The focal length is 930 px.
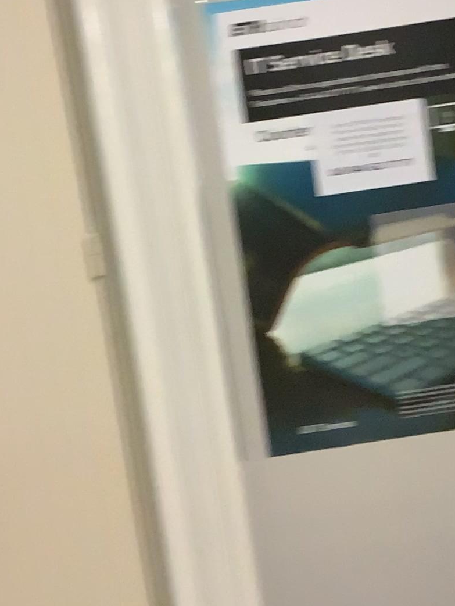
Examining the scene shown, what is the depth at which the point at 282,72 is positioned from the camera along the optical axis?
7.52 feet

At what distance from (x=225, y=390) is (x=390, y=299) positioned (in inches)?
30.6

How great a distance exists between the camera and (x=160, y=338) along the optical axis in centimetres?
174

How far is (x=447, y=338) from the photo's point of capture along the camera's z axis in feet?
7.84

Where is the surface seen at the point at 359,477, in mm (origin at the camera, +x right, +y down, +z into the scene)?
(349, 456, 2466)

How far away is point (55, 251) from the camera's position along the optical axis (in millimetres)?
1747

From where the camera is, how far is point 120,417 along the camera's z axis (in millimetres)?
1801

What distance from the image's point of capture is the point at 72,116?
1.71 metres

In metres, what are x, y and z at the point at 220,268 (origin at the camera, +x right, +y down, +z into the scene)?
(-0.01, -0.06, 1.73)

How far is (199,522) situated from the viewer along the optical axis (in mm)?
1788

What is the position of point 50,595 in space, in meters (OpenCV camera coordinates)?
(-0.34, 0.56, 1.86)

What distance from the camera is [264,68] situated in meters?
2.29

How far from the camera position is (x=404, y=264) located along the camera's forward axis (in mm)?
2359

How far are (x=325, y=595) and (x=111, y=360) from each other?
1095mm
